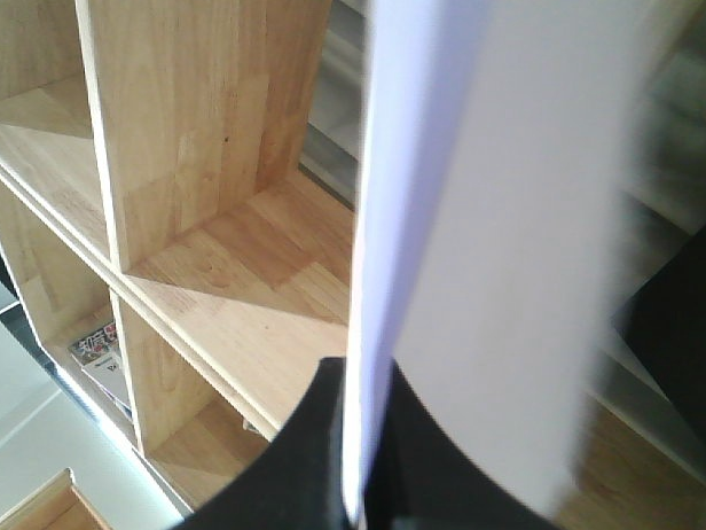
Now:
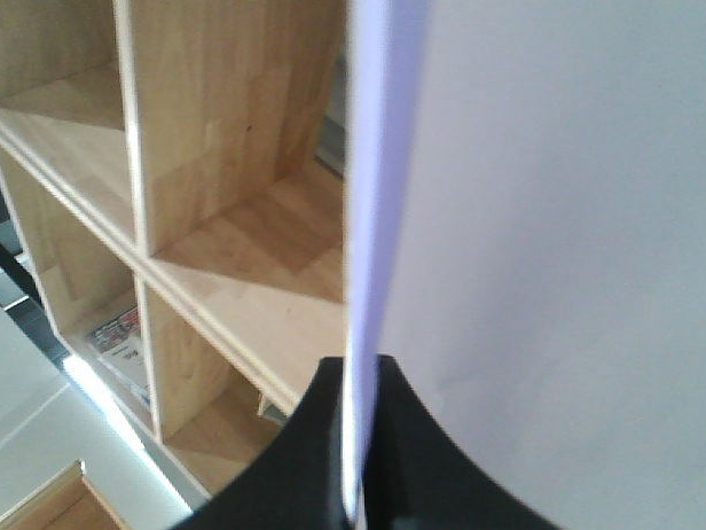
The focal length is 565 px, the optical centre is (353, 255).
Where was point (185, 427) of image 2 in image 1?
[168, 440]
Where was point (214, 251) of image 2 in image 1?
[191, 266]
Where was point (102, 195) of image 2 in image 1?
[76, 207]
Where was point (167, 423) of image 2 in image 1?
[150, 437]
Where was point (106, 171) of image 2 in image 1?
[81, 182]
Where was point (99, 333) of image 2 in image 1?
[83, 343]
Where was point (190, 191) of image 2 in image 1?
[165, 204]
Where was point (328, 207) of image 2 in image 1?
[310, 218]
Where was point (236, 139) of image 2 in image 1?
[213, 151]
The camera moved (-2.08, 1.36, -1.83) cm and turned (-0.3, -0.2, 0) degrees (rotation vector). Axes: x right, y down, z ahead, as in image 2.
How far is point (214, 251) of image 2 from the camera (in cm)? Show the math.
In image 1: (191, 266)
Lens distortion: small
Without the rotation = (191, 266) rotated by (0.3, 0.2, 0) degrees = (193, 263)
Shift in x = 193 - 214 = -21 px
Pixels from centre = 193 - 353 = -160 px
Depth = (focal length * move right - pixels from centre * move ahead) / shift = (565 * (-2.08) - (-160) * (-1.83)) / (-21) = (-1175.2 - 292.8) / (-21) = -1468 / (-21) = 69.9 cm
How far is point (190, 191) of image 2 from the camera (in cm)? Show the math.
In image 1: (165, 204)
Lens distortion: small
Without the rotation = (165, 204) rotated by (0.3, 0.2, 0) degrees = (167, 201)
Shift in x = 167 - 190 = -23 px
Pixels from centre = 167 - 353 = -186 px
Depth = (focal length * move right - pixels from centre * move ahead) / shift = (565 * (-2.08) - (-186) * (-1.83)) / (-23) = (-1175.2 - 340.38) / (-23) = -1515.58 / (-23) = 65.9 cm
